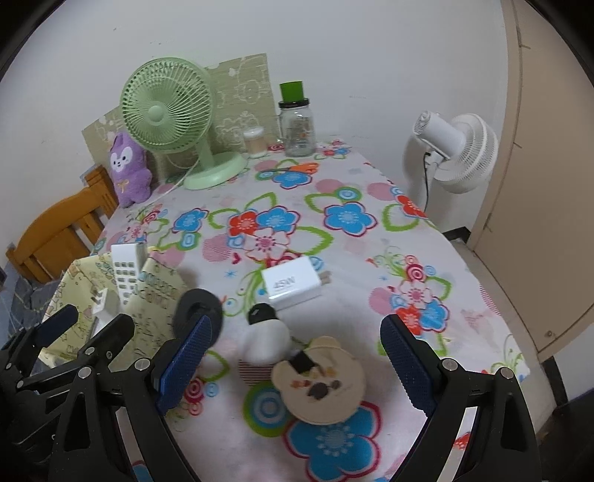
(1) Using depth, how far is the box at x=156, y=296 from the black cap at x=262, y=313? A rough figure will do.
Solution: 11 cm
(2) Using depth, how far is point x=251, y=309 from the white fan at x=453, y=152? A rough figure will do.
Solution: 69 cm
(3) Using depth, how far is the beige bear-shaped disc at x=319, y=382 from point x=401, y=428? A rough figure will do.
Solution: 9 cm
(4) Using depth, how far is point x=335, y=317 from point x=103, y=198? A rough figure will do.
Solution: 75 cm
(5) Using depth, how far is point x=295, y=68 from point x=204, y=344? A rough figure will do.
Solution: 65 cm
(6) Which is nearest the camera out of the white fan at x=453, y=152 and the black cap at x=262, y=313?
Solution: the black cap
